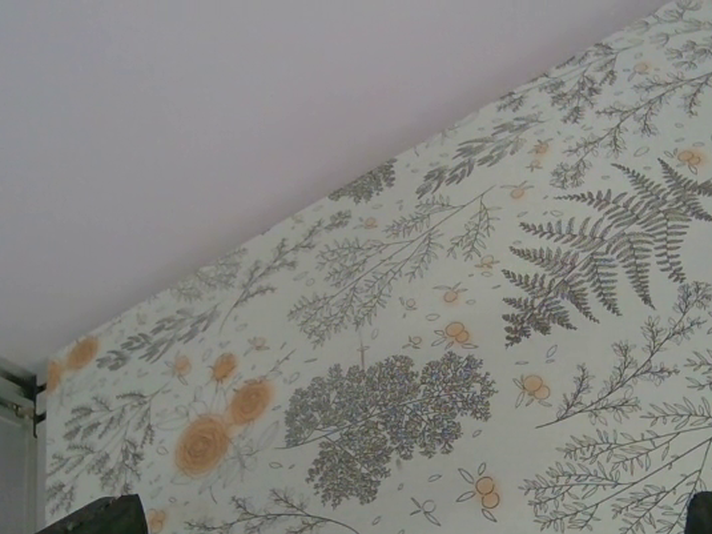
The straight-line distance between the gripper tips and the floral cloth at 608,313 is 25.6 cm.
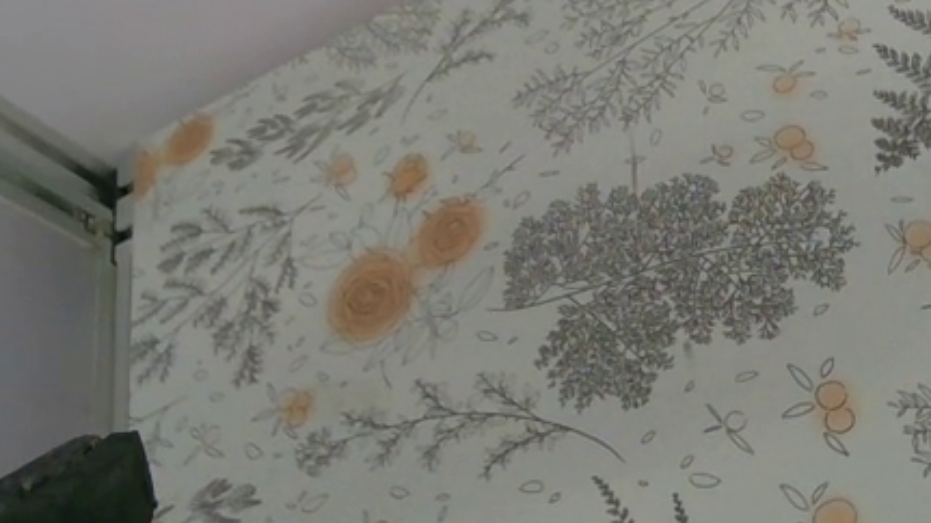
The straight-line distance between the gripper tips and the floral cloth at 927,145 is 26.1 cm.
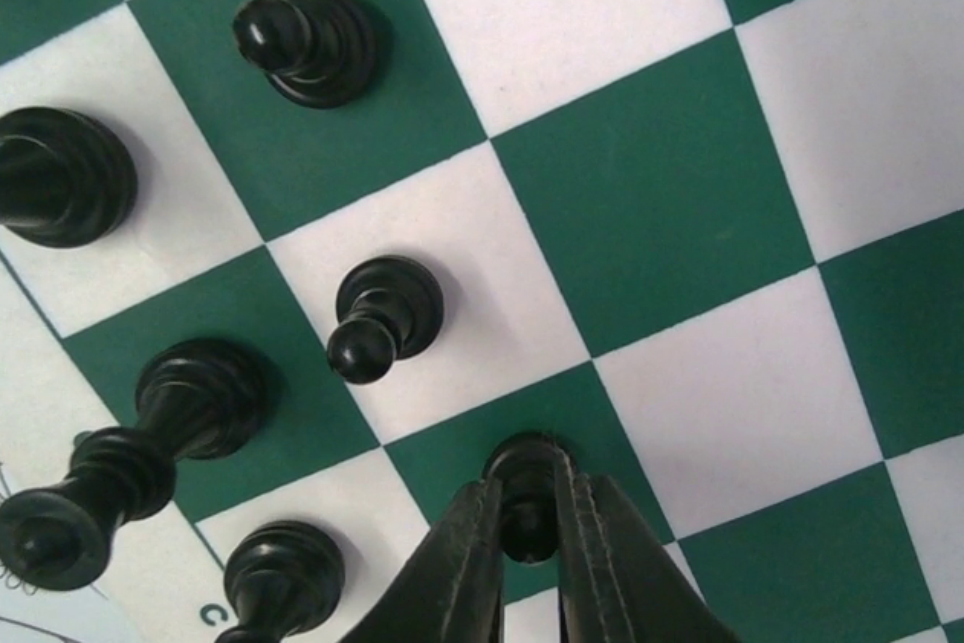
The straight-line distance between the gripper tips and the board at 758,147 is 6.2 cm.
